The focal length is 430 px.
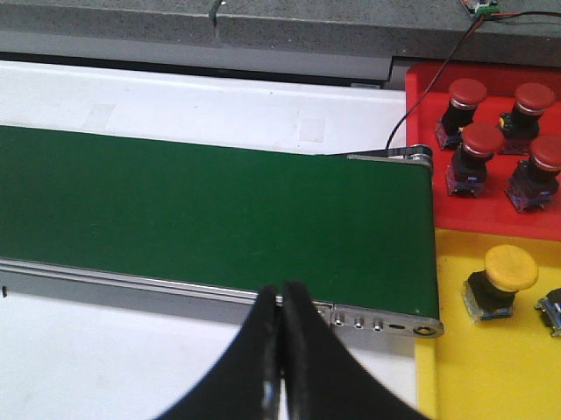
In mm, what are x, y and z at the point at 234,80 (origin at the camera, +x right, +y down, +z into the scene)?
(-59, -164, 594)

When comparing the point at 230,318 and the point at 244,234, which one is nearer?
the point at 244,234

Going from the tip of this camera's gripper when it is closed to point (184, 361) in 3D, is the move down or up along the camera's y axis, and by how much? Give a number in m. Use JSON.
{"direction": "down", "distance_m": 0.106}

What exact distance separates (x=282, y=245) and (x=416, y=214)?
0.384ft

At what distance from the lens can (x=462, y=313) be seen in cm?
38.4

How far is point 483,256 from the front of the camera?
411 millimetres

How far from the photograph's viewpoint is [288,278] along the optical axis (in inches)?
13.22

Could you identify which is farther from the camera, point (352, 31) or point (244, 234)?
point (352, 31)

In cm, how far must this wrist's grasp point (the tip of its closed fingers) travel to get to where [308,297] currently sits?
1.6

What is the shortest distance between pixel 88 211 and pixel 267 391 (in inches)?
13.96

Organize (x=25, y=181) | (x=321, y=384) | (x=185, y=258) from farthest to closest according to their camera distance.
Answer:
1. (x=25, y=181)
2. (x=185, y=258)
3. (x=321, y=384)

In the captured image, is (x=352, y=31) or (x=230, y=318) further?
(x=352, y=31)

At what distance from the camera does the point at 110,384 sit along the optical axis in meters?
0.36

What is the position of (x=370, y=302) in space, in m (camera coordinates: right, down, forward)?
(0.069, 0.076, 0.321)

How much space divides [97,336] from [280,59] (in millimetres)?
391

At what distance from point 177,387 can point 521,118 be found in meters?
0.42

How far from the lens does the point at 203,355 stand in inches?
14.67

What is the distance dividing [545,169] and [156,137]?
1.381 ft

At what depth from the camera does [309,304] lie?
0.323 feet

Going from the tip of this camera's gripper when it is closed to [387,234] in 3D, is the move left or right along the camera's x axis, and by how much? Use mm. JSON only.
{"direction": "right", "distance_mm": 88}

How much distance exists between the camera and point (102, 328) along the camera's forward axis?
15.33 inches

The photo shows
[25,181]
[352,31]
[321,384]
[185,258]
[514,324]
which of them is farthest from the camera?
[352,31]

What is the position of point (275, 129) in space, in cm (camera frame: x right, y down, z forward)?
(-0.3, -8.8, 53.6)

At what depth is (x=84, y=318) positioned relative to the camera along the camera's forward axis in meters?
0.40

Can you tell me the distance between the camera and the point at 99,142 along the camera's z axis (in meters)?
0.43

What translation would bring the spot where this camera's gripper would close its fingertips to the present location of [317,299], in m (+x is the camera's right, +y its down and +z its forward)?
(0.027, 0.043, 0.208)

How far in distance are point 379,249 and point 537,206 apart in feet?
0.68
